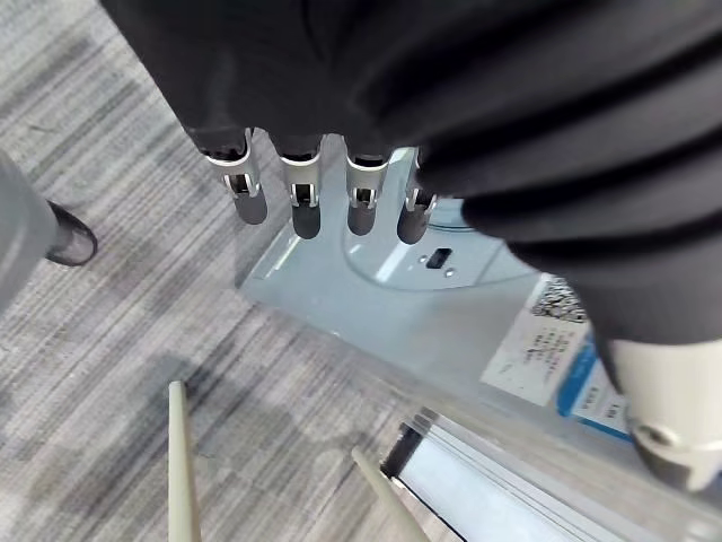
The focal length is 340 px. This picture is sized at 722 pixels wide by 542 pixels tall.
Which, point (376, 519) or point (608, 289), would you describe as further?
point (376, 519)

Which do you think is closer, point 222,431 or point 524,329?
point 524,329

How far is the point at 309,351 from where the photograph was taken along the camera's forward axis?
0.656m

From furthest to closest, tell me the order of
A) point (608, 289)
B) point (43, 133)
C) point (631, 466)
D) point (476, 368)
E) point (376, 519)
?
point (376, 519) → point (43, 133) → point (476, 368) → point (631, 466) → point (608, 289)

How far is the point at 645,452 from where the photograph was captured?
0.108 m

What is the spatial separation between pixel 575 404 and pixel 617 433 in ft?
0.063

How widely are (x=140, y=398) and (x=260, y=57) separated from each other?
0.622 m

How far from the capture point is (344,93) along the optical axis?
0.064 metres

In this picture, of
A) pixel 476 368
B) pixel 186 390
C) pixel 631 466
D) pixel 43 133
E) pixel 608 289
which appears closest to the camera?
pixel 608 289

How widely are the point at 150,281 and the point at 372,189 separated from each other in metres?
0.498

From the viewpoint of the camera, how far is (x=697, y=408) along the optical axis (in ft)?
0.275

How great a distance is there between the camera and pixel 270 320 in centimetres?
61.1

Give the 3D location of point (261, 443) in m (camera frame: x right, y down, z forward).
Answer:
(-0.202, 0.302, 0.634)

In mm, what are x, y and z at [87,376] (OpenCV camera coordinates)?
(-414, 140, 499)

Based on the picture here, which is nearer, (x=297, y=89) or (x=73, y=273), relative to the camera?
(x=297, y=89)

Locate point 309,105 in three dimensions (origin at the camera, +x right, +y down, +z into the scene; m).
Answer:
(-0.013, -0.037, 0.073)

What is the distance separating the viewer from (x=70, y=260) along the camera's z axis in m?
0.457

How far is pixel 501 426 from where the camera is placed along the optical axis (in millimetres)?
202

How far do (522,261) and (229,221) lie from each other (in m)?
0.559

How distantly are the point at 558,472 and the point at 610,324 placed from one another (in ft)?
0.669

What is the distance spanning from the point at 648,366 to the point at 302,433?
27.26 inches

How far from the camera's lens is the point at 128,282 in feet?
1.658

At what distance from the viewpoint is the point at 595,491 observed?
0.655 feet
